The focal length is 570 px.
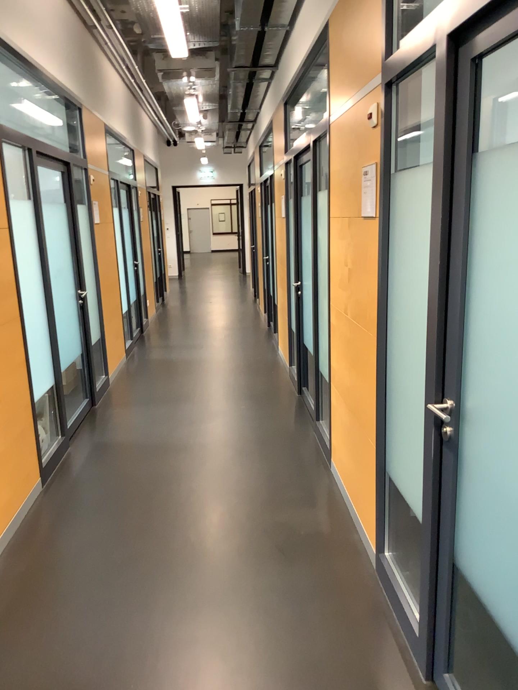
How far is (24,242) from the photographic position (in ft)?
11.9

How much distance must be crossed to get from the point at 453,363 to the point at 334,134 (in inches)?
59.4

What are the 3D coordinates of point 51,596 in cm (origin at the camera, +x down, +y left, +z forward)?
(113, 90, 251)

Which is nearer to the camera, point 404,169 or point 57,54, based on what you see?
point 404,169

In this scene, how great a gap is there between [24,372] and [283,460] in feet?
5.59

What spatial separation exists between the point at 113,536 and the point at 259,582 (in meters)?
0.85

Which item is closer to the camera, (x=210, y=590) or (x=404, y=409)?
(x=404, y=409)

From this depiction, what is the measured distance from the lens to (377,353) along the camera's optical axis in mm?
2441

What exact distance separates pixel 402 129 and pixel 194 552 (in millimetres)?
2112

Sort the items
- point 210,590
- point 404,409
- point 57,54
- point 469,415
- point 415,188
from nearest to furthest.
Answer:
point 469,415, point 415,188, point 404,409, point 210,590, point 57,54

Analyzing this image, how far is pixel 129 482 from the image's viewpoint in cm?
355

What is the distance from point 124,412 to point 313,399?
1.60 m

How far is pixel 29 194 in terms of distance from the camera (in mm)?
3809

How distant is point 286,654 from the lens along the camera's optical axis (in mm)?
2135

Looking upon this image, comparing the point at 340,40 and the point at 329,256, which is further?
the point at 329,256

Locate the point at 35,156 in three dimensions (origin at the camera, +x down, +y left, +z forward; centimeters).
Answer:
(-124, 153, 393)

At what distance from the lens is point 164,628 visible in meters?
2.29

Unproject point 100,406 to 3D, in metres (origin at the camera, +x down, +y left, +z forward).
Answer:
(0.61, 1.37, 4.98)

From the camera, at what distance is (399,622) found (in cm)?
222

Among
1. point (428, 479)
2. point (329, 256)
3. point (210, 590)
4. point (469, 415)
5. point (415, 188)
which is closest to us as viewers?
point (469, 415)

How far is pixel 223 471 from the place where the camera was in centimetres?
366

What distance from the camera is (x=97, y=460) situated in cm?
388

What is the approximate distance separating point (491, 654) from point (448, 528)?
711mm
